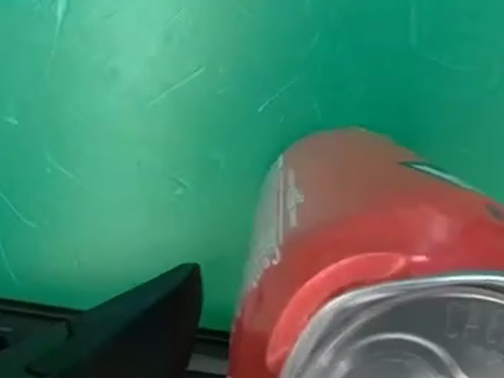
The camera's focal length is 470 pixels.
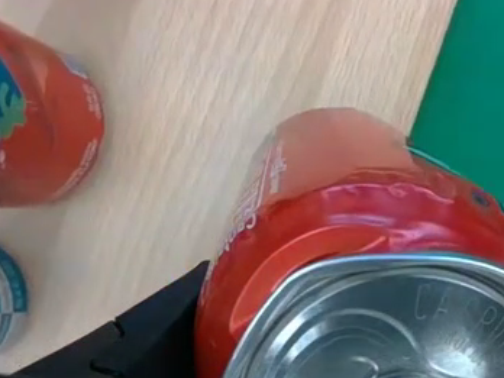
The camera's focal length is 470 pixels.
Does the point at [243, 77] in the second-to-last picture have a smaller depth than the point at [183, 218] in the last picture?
Yes.
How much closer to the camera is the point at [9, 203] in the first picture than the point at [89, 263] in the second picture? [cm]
3.0 centimeters.
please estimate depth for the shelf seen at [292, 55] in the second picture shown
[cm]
Approx. 18.6 centimeters.
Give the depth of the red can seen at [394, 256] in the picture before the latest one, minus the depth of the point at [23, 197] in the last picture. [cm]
-11.5 centimeters.
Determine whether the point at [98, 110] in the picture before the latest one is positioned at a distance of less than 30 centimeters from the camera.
Yes.
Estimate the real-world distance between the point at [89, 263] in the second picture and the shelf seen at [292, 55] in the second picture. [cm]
Approx. 11.5 centimeters.
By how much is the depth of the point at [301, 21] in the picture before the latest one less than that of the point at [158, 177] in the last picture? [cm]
4.1 centimeters.
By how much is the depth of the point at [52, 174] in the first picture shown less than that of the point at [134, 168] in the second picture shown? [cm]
3.1 centimeters.
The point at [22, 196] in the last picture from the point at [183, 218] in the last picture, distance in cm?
Approx. 5.4 centimeters.
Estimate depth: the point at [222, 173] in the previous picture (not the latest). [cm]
Approx. 16.4 centimeters.
